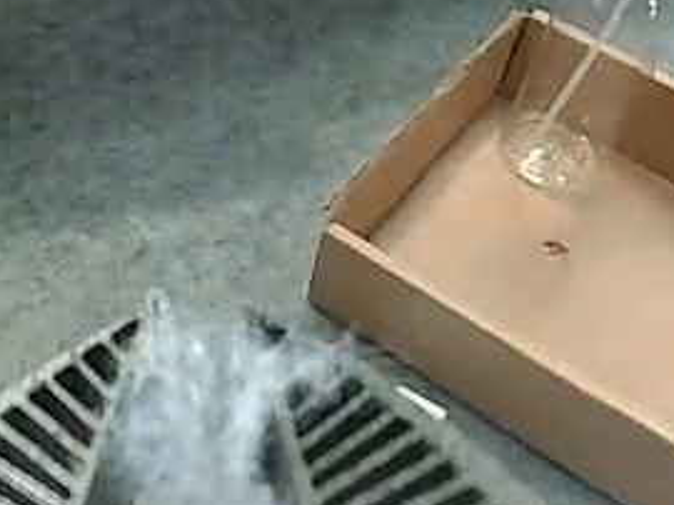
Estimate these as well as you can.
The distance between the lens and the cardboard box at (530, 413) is 0.361 m.
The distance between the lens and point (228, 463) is 0.119 m.
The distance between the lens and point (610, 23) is 0.392 m.
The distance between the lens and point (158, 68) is 0.448 m.
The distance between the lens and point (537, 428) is 0.363 m.
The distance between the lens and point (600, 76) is 0.415 m.
